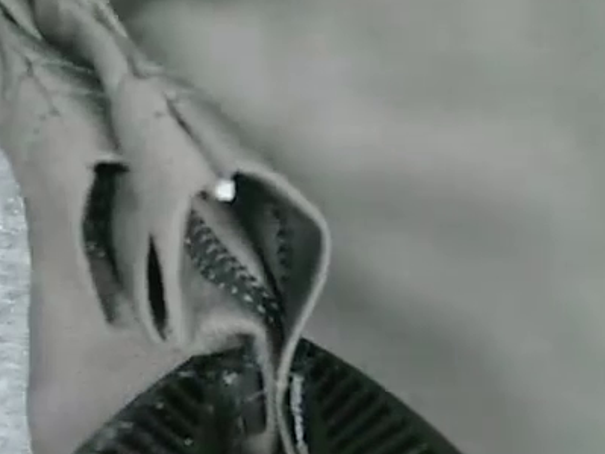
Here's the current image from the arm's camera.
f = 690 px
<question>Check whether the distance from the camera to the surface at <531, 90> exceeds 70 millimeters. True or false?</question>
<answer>true</answer>
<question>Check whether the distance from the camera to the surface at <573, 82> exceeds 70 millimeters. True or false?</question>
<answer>true</answer>
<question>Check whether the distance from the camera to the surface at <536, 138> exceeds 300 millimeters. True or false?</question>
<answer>false</answer>
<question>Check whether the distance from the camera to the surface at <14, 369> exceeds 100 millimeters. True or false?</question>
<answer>true</answer>
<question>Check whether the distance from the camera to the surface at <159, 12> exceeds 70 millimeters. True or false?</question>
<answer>true</answer>
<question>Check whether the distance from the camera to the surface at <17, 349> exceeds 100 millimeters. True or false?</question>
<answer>true</answer>
